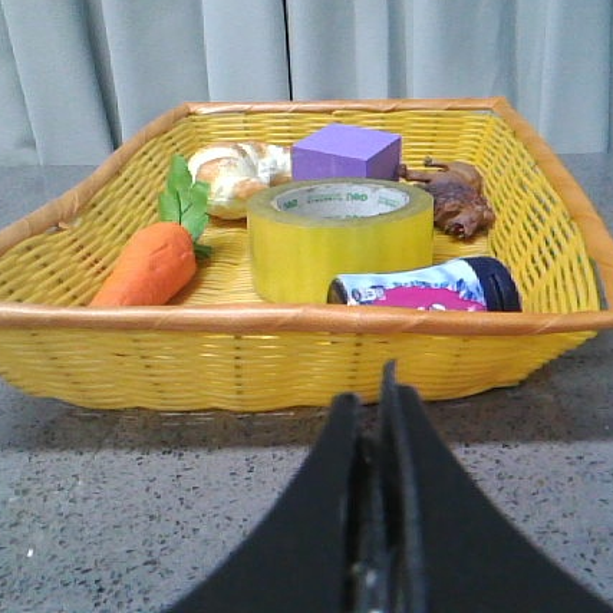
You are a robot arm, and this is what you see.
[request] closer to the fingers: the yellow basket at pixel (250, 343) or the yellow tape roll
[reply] The yellow basket.
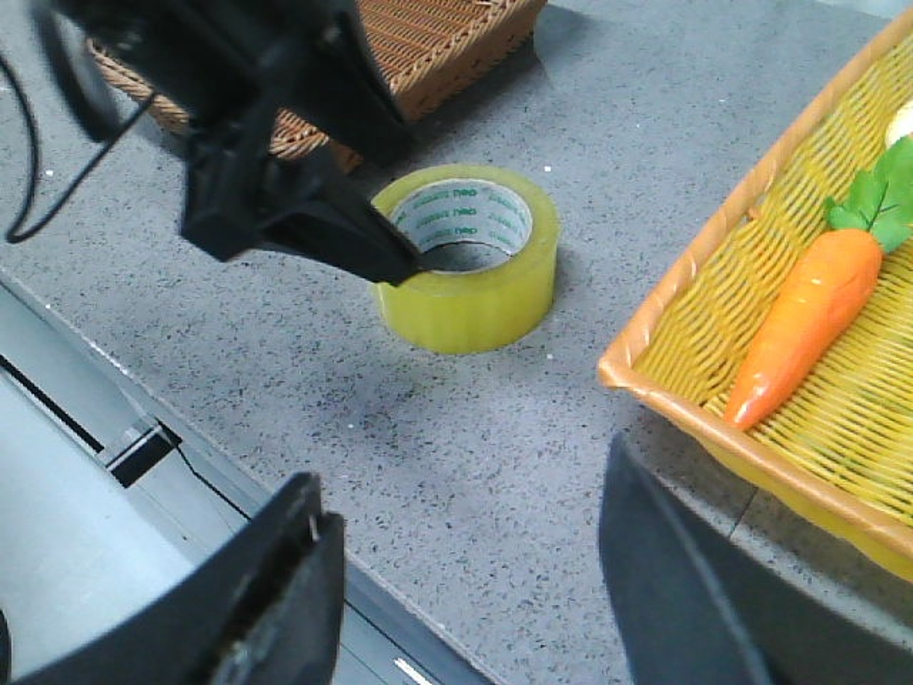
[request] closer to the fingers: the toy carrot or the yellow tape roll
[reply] The yellow tape roll.
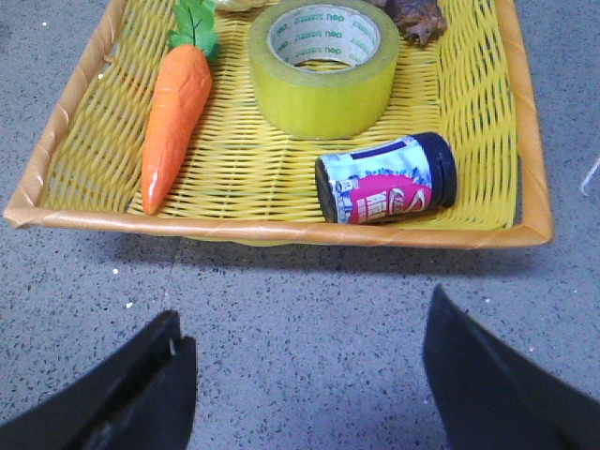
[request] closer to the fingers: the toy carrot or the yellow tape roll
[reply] The yellow tape roll.
